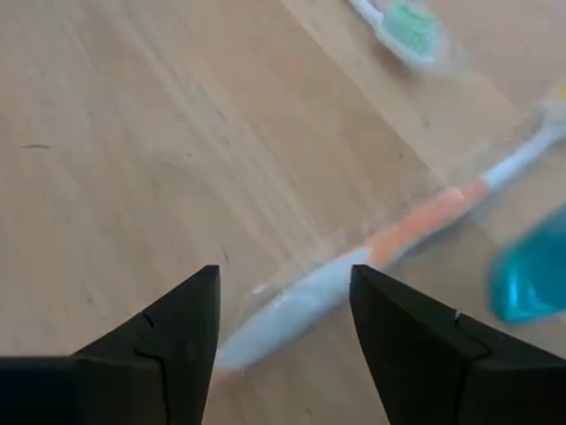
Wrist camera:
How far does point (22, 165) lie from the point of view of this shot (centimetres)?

Looks like 15 cm.

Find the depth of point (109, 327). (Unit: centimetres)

It's roughly 12 cm from the lens.

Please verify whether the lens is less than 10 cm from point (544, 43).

no

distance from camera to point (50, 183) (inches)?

It's about 6 in away.

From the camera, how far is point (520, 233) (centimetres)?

Point (520, 233) sits about 14 cm away.

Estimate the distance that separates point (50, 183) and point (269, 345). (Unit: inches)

About 4 in.

